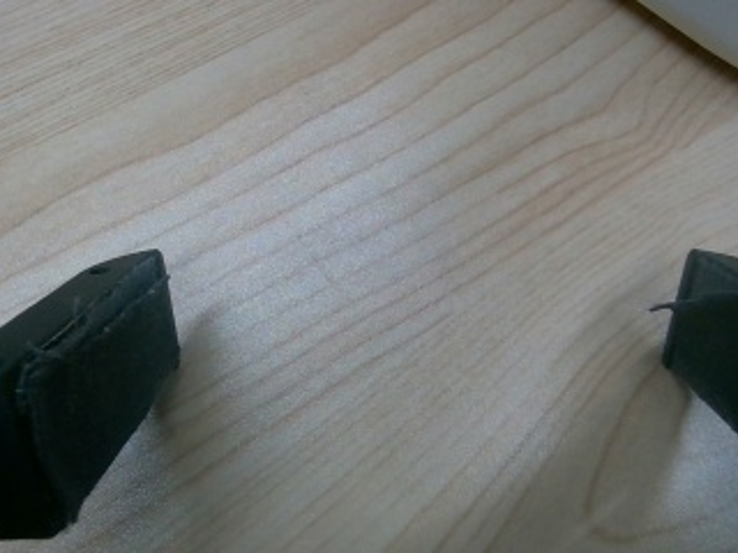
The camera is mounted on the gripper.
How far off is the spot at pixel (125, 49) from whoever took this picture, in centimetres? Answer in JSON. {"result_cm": 13.3}
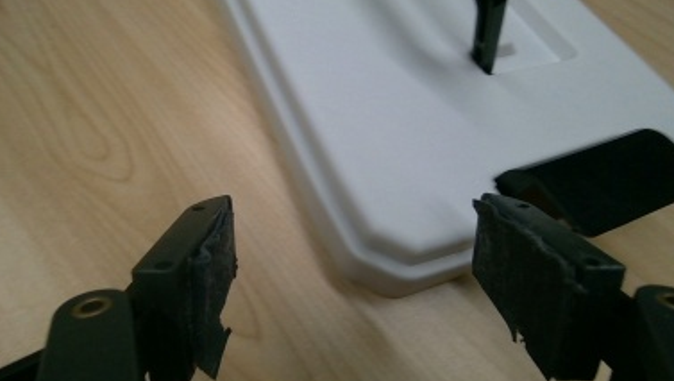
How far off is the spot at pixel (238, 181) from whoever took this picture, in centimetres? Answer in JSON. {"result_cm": 15.6}
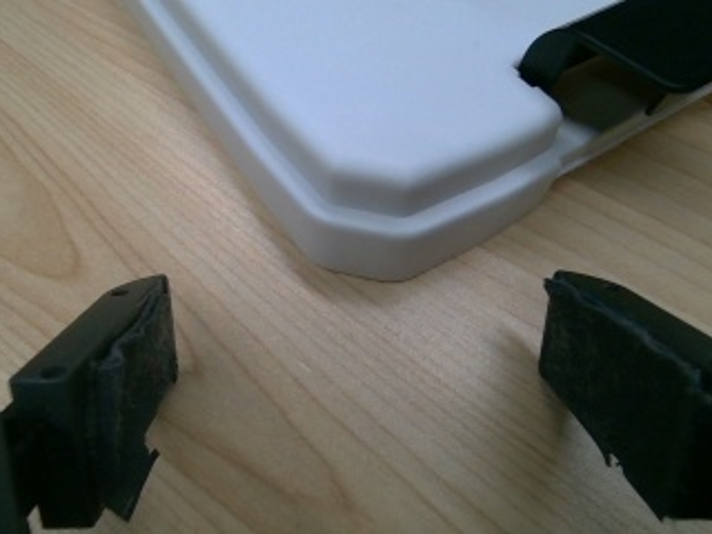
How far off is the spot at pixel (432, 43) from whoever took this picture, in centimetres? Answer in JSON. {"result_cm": 11.6}
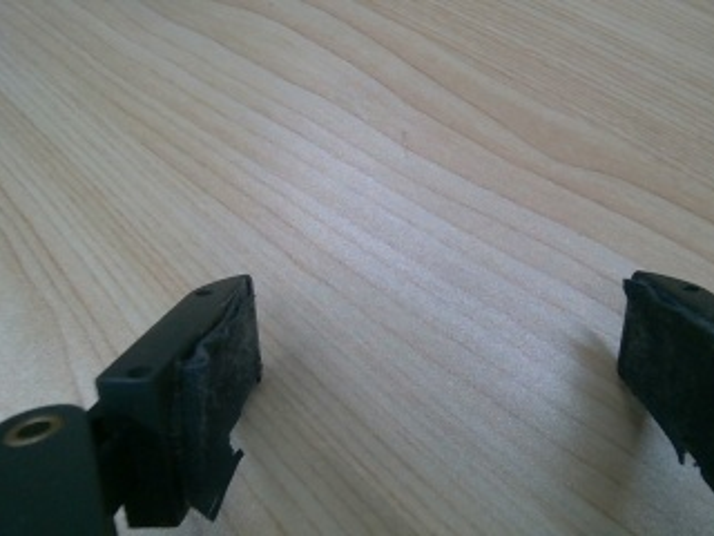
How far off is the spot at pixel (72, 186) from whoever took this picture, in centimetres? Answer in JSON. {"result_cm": 13.9}
